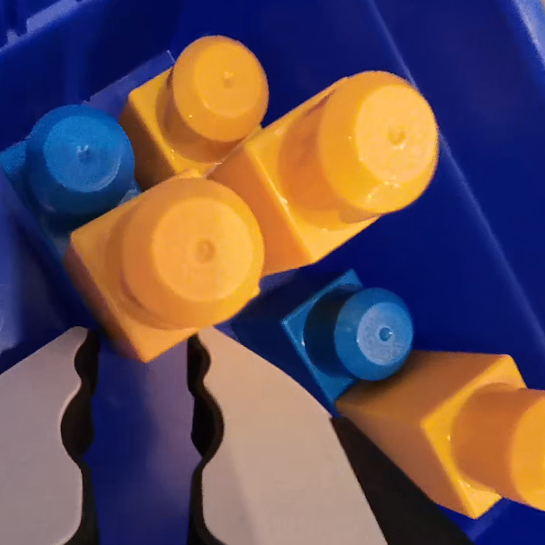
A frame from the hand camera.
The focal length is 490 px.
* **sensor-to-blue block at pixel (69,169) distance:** 11.4 cm
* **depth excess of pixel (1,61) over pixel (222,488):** 4.6 cm
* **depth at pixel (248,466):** 8.1 cm
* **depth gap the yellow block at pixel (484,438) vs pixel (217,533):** 5.8 cm
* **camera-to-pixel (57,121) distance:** 11.4 cm
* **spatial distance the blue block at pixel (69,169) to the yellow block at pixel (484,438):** 11.5 cm
